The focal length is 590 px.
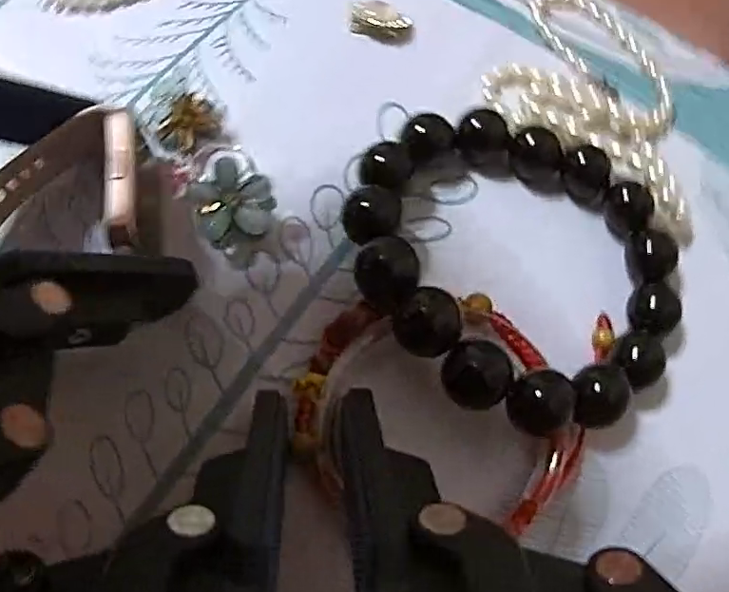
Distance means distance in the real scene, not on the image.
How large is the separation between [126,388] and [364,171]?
8.0 cm

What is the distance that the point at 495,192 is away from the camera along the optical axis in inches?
6.14

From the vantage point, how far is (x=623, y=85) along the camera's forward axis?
0.17 meters

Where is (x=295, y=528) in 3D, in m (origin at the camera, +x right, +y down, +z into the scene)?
(-0.015, 0.052, 0.123)

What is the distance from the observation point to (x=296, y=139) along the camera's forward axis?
160mm

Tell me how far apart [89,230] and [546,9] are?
17.2 centimetres

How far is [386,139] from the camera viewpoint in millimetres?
161

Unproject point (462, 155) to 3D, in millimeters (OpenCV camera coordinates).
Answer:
(28, -39, 157)

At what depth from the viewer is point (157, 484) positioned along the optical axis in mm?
124

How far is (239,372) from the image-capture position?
0.14 metres

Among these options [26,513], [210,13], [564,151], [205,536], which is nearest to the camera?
[205,536]

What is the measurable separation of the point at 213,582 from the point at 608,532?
9.9cm

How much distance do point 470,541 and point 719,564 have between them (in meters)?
0.10

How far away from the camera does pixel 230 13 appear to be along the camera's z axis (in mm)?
179

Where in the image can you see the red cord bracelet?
(547, 472)

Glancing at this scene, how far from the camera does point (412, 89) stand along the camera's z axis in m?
0.17

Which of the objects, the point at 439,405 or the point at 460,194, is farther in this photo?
the point at 460,194

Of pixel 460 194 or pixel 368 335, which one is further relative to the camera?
pixel 460 194
